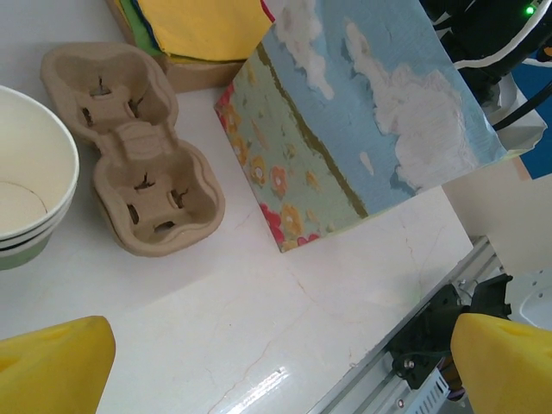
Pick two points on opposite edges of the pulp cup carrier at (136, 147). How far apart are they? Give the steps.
Physical size ~ 21.3 cm
Opposite edges: (85, 43), (185, 248)
Size in the image = sqrt((185 - 85)**2 + (248 - 43)**2) = 228 px
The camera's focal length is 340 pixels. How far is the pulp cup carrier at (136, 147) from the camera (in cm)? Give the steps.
Distance from the camera = focal length * physical size / size in the image = 340 * 21.3 / 228 = 31.8 cm
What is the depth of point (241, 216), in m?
0.41
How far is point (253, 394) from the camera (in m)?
0.34
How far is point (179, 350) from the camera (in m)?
0.32
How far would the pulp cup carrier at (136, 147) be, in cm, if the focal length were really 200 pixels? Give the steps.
Distance from the camera = focal length * physical size / size in the image = 200 * 21.3 / 228 = 18.7 cm
